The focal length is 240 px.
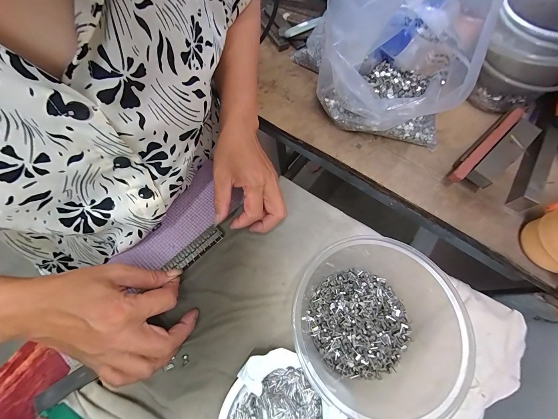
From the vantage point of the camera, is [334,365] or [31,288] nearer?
[31,288]

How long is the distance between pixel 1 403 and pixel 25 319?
146 mm

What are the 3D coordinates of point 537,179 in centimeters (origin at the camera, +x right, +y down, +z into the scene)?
(28.9, -3.3, 26.5)

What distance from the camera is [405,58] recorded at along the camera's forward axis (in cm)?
32.1

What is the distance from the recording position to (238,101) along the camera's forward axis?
277mm

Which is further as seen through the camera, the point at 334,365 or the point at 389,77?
the point at 389,77

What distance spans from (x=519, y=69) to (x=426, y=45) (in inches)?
4.14

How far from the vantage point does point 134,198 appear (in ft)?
0.758

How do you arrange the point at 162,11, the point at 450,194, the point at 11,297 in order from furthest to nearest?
1. the point at 450,194
2. the point at 11,297
3. the point at 162,11

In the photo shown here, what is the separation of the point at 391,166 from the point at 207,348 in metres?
0.299

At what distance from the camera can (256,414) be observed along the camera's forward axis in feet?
0.739

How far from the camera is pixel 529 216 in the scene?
275 millimetres

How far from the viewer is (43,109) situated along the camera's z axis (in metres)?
0.149

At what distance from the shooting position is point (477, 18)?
0.282 m

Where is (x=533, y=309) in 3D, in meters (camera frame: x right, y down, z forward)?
(0.300, 0.117, 0.279)

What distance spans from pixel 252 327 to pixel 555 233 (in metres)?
0.302

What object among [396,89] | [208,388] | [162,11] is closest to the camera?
[162,11]

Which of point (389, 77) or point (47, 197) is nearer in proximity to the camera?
point (47, 197)

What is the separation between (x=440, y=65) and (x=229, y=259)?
374 mm

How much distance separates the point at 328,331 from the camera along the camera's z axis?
246 mm

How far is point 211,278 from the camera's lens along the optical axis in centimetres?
27.1

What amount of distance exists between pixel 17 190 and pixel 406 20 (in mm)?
387

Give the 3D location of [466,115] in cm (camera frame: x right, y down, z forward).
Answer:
(27.0, -13.4, 34.1)
